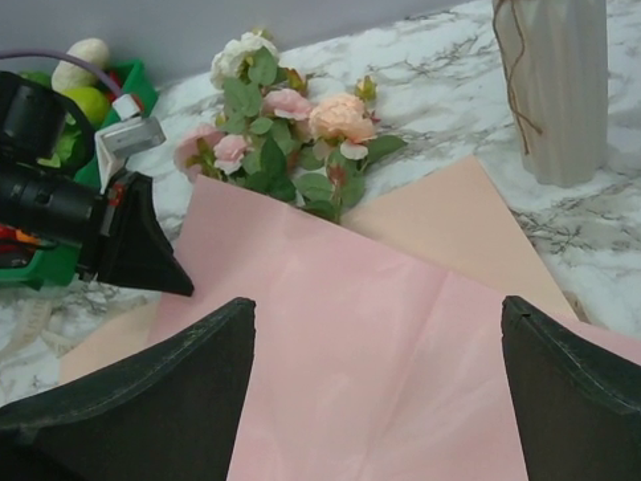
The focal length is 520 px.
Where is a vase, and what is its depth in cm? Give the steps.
Position in the image: (550, 32)
Edges: (500, 55), (605, 47)
Span in pixels = √((605 − 500)² + (55 − 47)²) = 105 px
Real span ≈ 7.8 cm
Distance from the camera = focal length × real span / span in pixels = 520 × 7.8 / 105 = 38.6 cm
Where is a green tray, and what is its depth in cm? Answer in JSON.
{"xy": [50, 267], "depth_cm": 64.1}
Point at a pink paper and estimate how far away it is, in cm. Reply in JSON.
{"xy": [376, 445], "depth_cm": 43.9}
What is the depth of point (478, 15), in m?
0.682
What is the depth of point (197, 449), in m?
0.107
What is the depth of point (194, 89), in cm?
81.0
